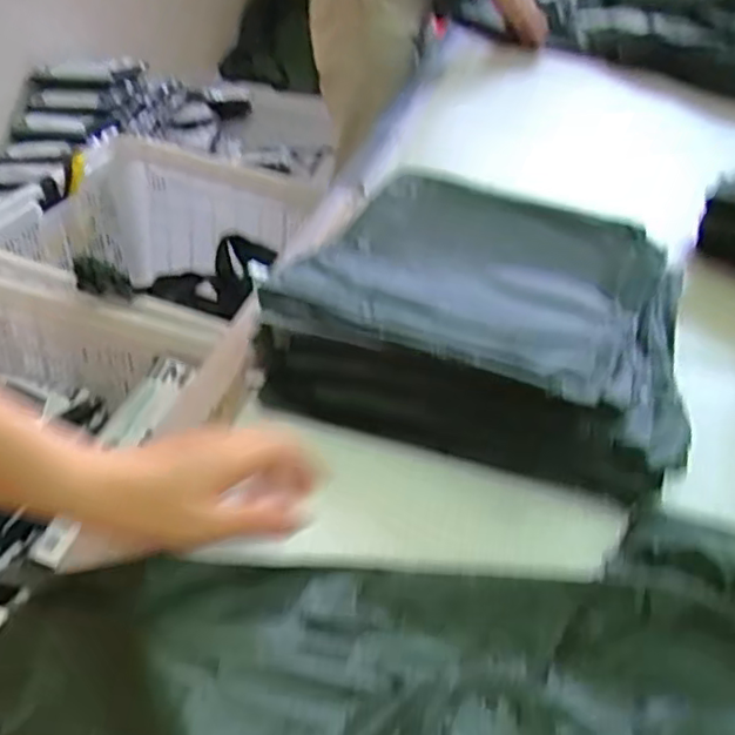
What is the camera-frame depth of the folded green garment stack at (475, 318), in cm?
65.7
